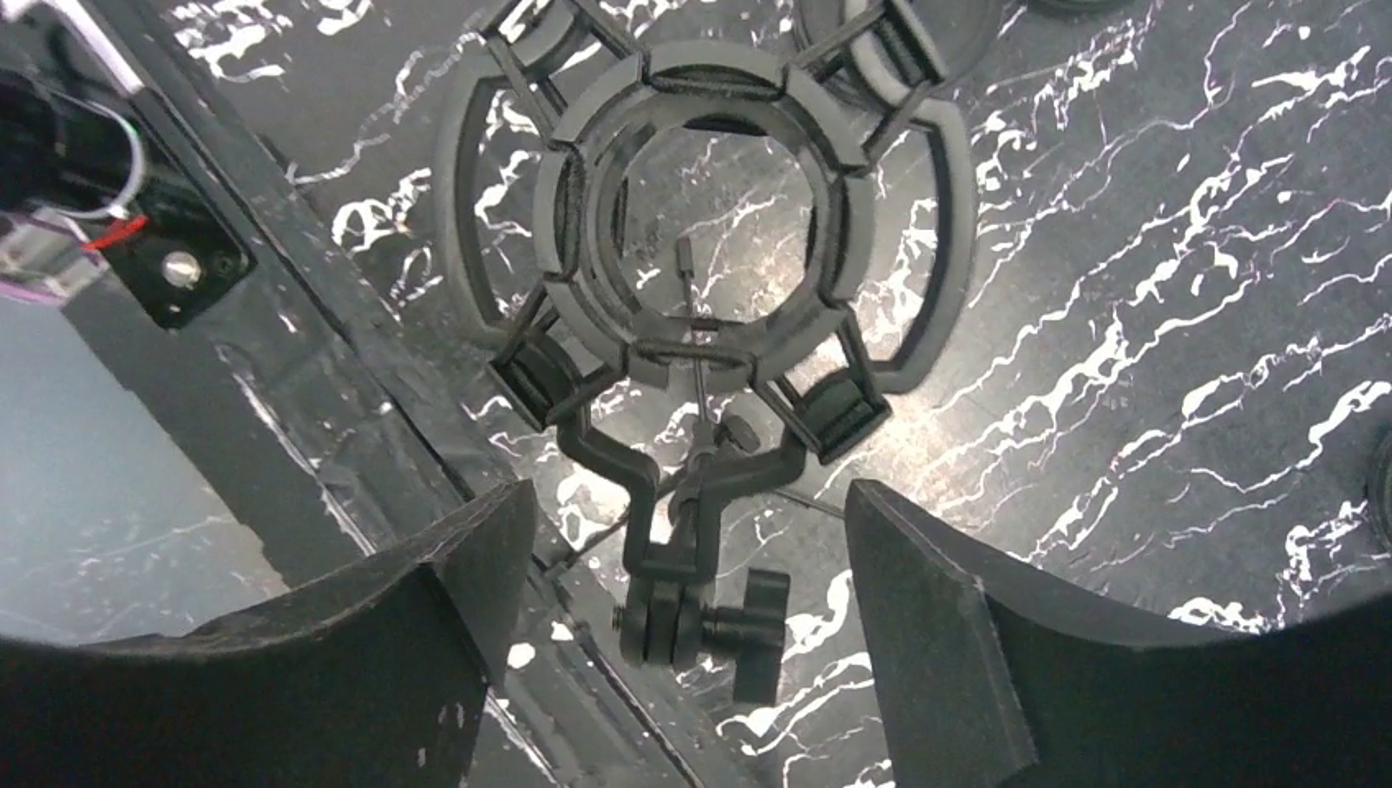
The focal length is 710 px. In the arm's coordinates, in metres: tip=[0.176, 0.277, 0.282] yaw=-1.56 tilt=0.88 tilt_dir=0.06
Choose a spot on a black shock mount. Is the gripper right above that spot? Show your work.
Black shock mount: pixel (706, 214)
Going straight down, the gripper lands at: (688, 492)
Error right in the picture: about -0.003 m
Error up in the picture: about 0.127 m
Picture right, in the arm's axes = (cos(yaw), sin(yaw)) = (cos(-1.56), sin(-1.56)) = (0.011, -1.000)
Picture up, in the arm's axes = (-sin(yaw), cos(yaw)) = (1.000, 0.011)
Move = error right * picture right + error up * picture up = -0.003 * (0.011, -1.000) + 0.127 * (1.000, 0.011) = (0.127, 0.004) m
New position = tip + move = (0.176, 0.277) + (0.127, 0.004) = (0.303, 0.281) m
Distance to move = sqrt(0.127^2 + 0.004^2) = 0.127 m
Lined up (within 0.02 m)? 0.127 >= 0.02, so no
